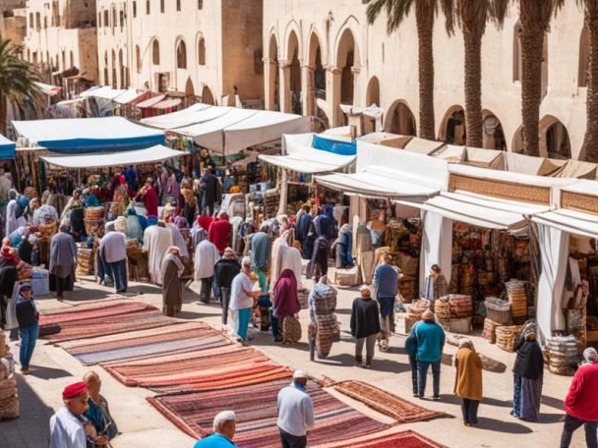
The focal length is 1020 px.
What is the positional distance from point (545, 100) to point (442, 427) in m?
14.1

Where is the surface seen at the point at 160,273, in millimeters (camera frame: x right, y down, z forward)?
(-2169, 780, 15954)

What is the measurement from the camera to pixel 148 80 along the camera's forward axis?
150ft

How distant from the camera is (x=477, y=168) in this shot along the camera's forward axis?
1390 centimetres

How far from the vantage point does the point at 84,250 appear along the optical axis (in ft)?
57.1

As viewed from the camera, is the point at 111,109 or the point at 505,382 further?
the point at 111,109

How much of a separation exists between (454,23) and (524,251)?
438 inches

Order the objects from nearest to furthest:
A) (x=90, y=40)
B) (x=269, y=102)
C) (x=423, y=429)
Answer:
(x=423, y=429)
(x=269, y=102)
(x=90, y=40)

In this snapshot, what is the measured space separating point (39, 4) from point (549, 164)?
49950 mm

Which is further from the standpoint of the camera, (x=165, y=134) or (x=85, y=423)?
(x=165, y=134)

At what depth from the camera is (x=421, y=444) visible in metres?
9.70

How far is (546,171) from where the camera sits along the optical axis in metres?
14.2

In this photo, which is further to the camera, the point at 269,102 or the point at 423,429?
the point at 269,102

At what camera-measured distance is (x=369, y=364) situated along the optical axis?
12.3 metres

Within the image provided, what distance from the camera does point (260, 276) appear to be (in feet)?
50.1

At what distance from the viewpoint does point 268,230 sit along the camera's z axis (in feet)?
54.5

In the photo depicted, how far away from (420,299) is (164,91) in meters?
31.4

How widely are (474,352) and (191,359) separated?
374 centimetres

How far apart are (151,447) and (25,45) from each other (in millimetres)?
56464

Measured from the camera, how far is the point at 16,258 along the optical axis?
13232mm

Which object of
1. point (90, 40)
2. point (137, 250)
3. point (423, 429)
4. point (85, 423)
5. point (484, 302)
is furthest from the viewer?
point (90, 40)

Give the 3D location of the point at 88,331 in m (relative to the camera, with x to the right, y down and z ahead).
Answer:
(-2.84, 1.45, 13.62)

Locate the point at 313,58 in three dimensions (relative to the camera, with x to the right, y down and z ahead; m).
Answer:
(0.46, -5.46, 33.89)
